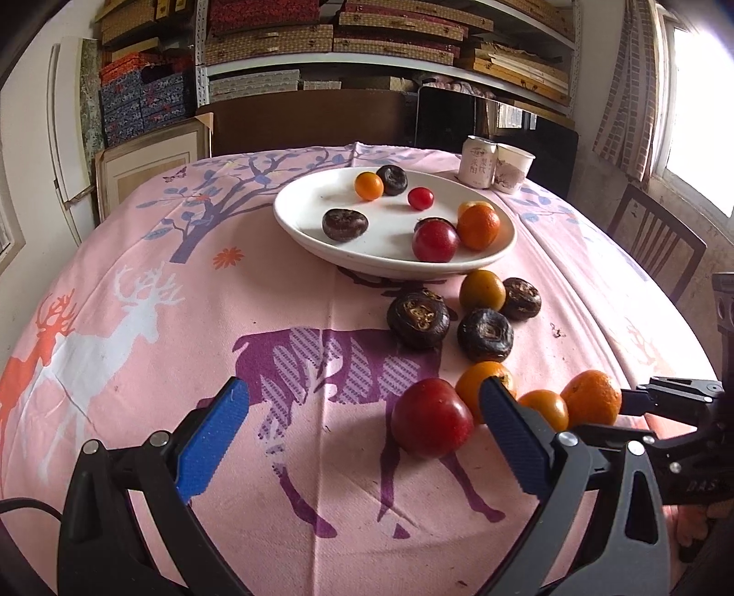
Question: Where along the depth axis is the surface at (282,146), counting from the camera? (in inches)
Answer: 40.2in

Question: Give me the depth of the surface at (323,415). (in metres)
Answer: 0.148m

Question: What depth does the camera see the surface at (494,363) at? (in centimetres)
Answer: 14.2cm

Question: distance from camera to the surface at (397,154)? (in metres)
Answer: 0.550m

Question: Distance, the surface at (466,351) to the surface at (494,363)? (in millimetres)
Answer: 33mm

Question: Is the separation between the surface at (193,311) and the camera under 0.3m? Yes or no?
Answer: Yes

